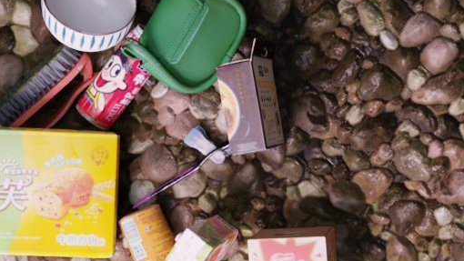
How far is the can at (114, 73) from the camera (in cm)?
105.1
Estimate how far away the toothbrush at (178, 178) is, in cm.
105.1
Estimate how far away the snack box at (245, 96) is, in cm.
97.2
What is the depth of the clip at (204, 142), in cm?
104.5
